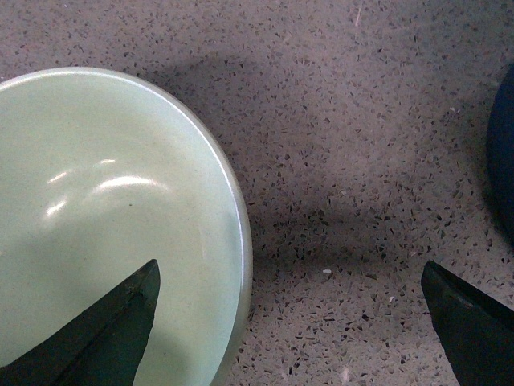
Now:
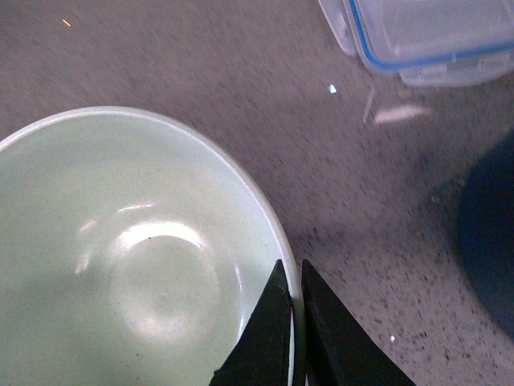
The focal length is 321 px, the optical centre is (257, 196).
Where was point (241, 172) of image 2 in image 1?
moved
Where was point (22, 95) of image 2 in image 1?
out of view
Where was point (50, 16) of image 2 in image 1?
out of view
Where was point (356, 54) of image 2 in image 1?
out of view
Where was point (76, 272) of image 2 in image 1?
out of view
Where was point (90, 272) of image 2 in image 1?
out of view
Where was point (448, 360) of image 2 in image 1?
hidden
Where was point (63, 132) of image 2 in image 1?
moved
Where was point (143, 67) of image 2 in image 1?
out of view
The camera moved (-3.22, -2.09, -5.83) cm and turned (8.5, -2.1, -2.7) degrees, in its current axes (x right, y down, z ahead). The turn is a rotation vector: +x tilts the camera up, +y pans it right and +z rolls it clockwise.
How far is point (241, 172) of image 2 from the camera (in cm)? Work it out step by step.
Same point in image 1: it moved, so can't triangulate
Estimated depth: about 8.8 cm
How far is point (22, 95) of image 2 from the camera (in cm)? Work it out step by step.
Same point in image 1: out of view, so can't triangulate
Estimated depth: about 28.4 cm
